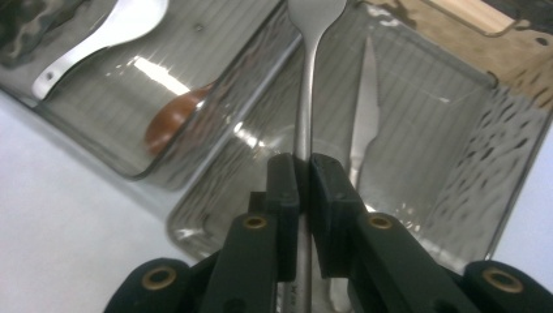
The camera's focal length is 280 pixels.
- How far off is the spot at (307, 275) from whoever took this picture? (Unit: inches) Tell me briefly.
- The spot at (307, 275) lies at roughly 3.4 in from the camera.
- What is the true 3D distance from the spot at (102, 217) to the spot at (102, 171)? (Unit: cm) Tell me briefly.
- The Euclidean distance from the spot at (102, 217) to the spot at (102, 171) measures 3.6 cm.
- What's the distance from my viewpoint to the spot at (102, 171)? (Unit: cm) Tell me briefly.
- The z-distance from the camera to the spot at (102, 171) is 22.2 cm.
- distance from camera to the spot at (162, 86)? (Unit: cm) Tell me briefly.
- In camera coordinates, the spot at (162, 86) has a depth of 23.9 cm.
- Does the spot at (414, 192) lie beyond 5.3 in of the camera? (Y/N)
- Y
